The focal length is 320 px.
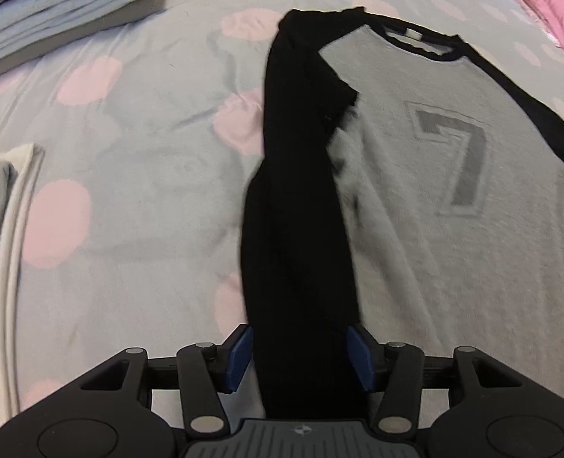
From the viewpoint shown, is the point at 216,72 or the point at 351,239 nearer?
the point at 351,239

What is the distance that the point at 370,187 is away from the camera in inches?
8.83

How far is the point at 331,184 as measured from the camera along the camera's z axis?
0.656 feet

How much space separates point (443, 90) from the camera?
0.963 ft

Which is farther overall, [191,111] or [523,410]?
[191,111]

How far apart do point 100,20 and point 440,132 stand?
15.24 inches

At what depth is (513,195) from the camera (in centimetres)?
24.6

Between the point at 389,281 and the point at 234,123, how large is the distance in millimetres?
166

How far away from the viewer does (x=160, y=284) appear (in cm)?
19.1

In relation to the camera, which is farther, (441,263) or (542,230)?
(542,230)

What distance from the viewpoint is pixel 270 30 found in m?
0.298

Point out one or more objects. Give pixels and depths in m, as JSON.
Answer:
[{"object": "pink-dotted bedspread", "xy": [138, 184], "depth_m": 0.215}]

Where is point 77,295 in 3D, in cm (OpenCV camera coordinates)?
(-13.9, 4.1, 18.1)

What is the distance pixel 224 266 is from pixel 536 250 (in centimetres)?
27.2

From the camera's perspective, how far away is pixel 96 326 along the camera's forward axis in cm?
17.6

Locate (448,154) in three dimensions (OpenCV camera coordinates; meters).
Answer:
(0.145, -0.069, 0.251)

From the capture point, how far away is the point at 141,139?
22.9cm

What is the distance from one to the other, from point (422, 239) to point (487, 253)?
6.5 centimetres
